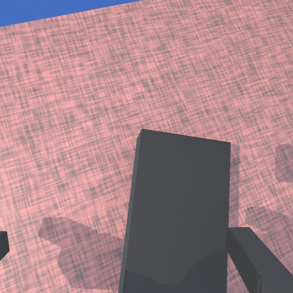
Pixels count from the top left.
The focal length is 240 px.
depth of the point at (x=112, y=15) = 18 cm
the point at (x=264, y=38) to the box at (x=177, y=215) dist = 17 cm
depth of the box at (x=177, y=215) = 13 cm
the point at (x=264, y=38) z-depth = 20 cm
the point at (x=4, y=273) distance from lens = 13 cm
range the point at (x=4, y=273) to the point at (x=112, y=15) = 18 cm
